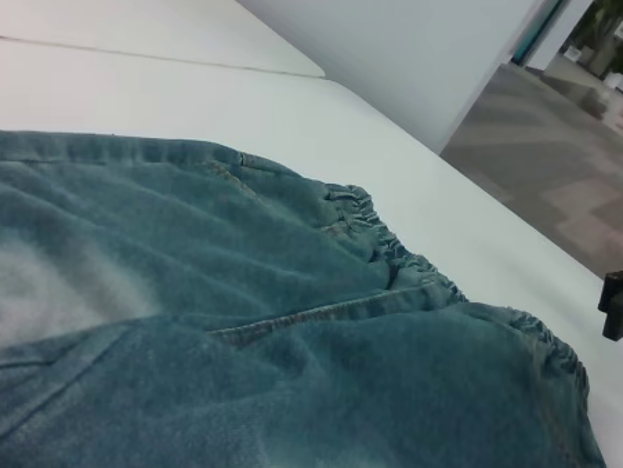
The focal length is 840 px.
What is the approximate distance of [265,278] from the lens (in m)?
0.460

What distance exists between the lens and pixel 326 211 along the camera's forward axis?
0.563m

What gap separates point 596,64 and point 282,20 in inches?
212.08

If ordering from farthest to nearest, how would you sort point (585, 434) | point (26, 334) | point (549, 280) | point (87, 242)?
point (549, 280) → point (585, 434) → point (87, 242) → point (26, 334)

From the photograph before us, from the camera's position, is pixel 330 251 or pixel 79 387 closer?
pixel 79 387

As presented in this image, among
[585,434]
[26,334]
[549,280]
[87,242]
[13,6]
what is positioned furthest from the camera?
[549,280]

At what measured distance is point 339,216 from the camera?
1.867 feet

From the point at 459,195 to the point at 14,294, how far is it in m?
0.559

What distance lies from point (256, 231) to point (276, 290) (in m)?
0.053

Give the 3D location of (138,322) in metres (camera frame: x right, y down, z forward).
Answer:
(-0.068, 0.035, 0.340)

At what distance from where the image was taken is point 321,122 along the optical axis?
797 mm

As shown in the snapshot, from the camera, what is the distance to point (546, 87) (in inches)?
245.01

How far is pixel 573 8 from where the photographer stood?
5770 mm

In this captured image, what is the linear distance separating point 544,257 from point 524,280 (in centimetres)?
10.2

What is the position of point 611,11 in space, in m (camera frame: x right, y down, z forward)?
(2.107, -1.568, 5.825)

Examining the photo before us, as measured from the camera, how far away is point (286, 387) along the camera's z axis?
364 mm

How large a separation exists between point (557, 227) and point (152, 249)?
3.272 meters

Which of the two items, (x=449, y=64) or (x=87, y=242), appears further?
(x=449, y=64)

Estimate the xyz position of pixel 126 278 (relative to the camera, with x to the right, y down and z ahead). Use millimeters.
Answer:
(-85, 20, 392)

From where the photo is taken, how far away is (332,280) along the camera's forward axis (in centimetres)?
48.4

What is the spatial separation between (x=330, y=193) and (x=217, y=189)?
0.100 m

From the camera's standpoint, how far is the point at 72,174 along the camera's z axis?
44.3cm

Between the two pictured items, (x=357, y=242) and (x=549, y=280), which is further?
(x=549, y=280)
